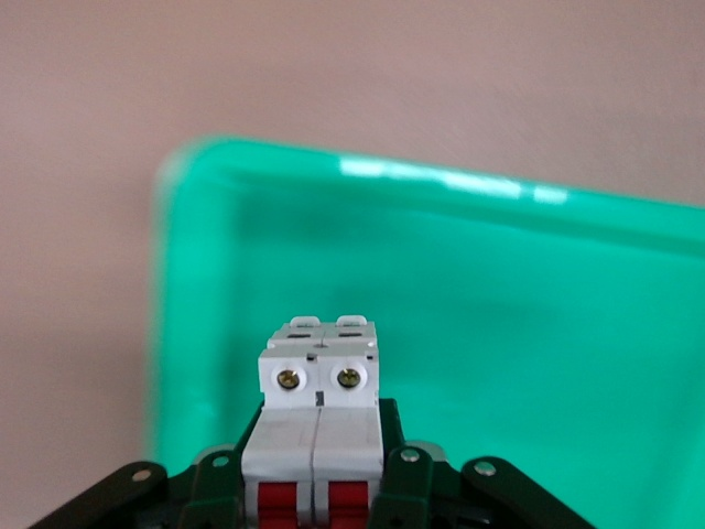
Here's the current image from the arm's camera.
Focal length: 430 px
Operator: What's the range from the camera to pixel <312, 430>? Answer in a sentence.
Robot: It's 114 mm away.
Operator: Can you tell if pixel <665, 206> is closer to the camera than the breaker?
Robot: no
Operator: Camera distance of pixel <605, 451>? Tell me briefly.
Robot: Close to 246 mm.
